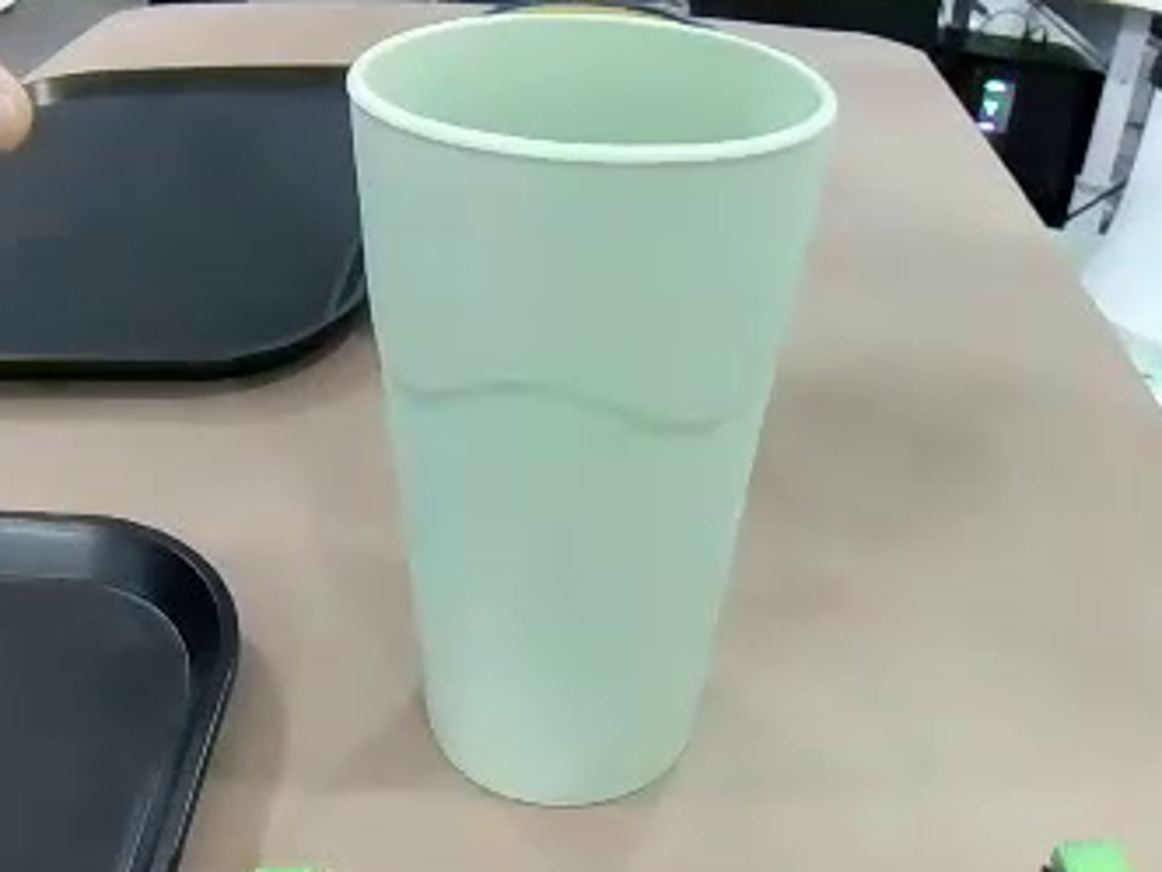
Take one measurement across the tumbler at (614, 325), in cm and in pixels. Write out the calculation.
Physical size ≈ 17.0 cm
Endpoints: (583, 11), (659, 775)
Size in the image = √((659 − 583)² + (775 − 11)²) = 768 px
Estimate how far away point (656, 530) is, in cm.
23.7
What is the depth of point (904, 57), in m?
0.833
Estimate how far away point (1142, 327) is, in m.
0.797
